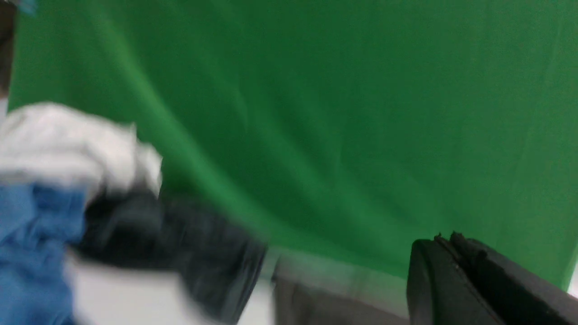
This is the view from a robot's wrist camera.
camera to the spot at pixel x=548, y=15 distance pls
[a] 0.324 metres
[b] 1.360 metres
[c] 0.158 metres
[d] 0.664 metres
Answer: d
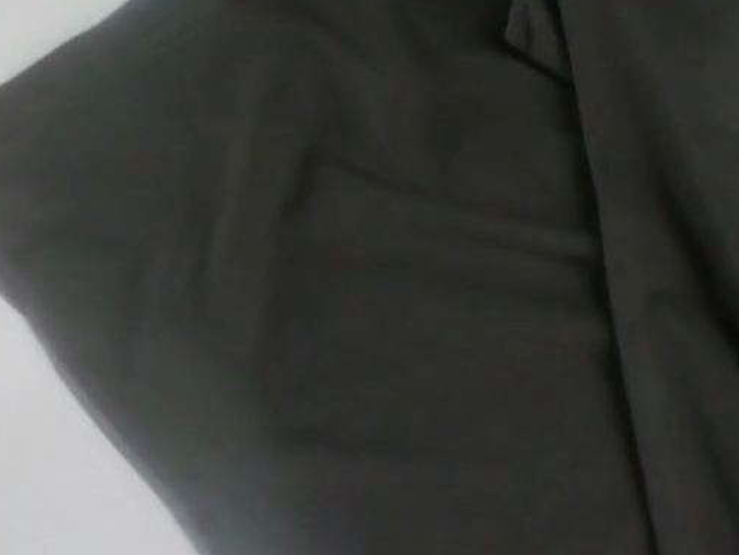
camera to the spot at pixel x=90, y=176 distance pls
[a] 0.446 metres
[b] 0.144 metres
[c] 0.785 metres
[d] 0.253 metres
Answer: a
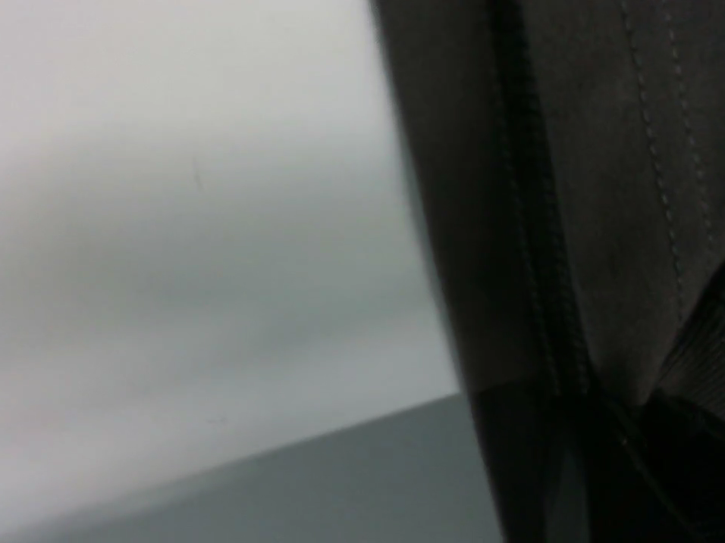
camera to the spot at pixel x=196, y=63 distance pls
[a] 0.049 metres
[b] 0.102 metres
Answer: b
